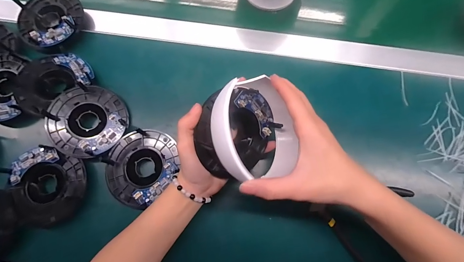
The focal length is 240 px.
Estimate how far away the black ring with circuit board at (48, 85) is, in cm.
34.3
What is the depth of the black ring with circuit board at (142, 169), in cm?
32.2
